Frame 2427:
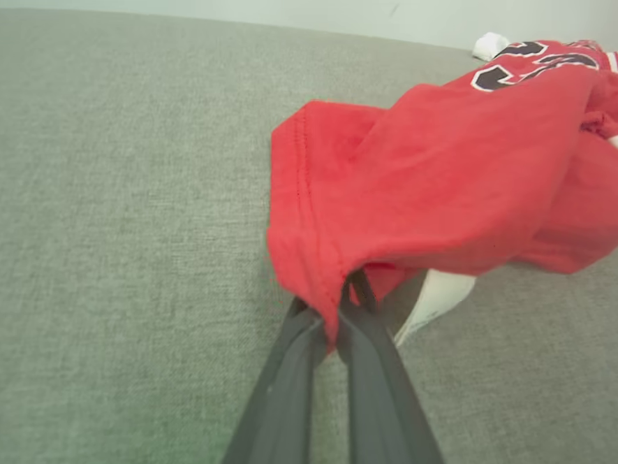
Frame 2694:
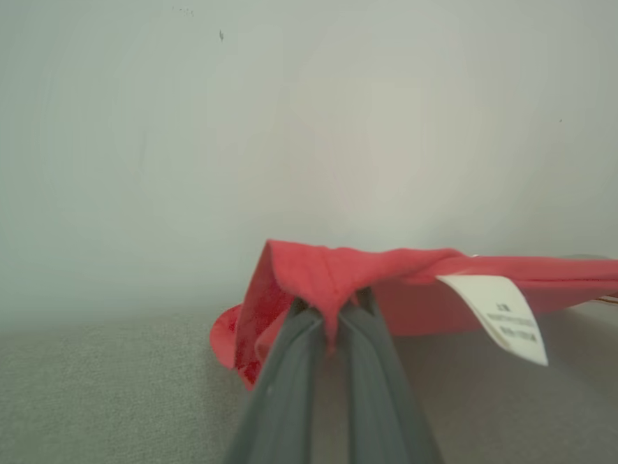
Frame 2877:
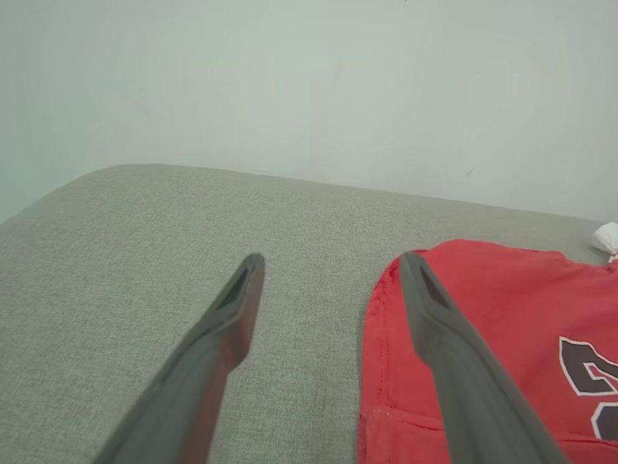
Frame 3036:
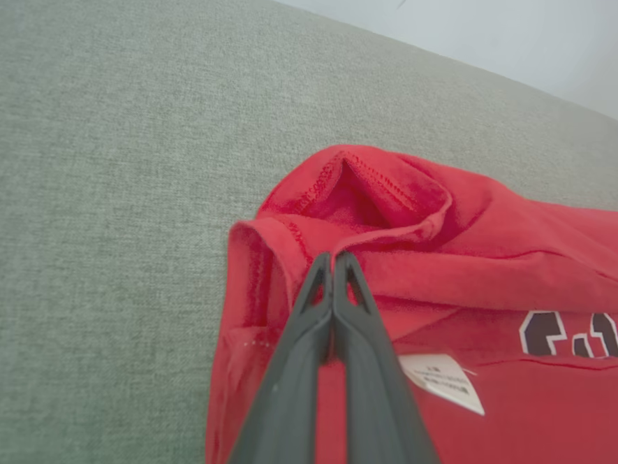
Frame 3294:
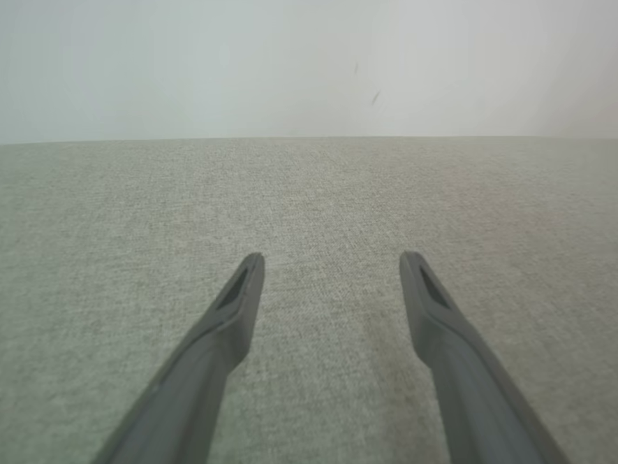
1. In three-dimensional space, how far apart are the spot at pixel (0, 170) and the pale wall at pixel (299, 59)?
Roughly 13.2 inches.
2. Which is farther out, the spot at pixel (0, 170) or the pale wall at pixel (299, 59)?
The pale wall at pixel (299, 59).
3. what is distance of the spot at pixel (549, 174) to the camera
Roughly 9.6 inches.
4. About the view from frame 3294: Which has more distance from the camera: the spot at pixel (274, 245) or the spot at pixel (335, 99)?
The spot at pixel (335, 99).
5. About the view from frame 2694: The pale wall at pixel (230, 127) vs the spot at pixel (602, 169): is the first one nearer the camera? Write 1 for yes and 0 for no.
1
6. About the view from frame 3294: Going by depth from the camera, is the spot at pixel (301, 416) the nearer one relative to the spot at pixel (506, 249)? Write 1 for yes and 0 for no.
1
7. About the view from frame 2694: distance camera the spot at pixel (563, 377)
Roughly 11.7 inches.
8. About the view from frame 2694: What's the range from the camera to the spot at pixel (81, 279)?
Roughly 17.1 inches.
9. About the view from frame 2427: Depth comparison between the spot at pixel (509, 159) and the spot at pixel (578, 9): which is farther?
The spot at pixel (578, 9).
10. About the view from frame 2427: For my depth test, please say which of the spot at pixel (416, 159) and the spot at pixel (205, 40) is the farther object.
The spot at pixel (205, 40).
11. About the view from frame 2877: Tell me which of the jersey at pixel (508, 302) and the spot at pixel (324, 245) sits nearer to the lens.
The jersey at pixel (508, 302).
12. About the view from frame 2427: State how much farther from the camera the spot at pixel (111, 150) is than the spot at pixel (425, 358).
Roughly 1.8 inches.
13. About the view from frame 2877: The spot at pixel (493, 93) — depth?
Roughly 22.4 inches.
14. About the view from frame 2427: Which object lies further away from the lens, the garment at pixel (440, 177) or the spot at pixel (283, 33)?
The spot at pixel (283, 33).
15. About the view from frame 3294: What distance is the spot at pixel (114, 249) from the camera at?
Roughly 5.6 inches.
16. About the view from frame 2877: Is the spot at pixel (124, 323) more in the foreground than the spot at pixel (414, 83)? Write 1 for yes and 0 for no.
1
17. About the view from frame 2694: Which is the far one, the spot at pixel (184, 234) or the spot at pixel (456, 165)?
The spot at pixel (456, 165).
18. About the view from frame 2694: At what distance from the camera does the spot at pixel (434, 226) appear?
Roughly 23.0 inches.
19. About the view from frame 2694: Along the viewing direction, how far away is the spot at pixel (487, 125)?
Roughly 21.1 inches.
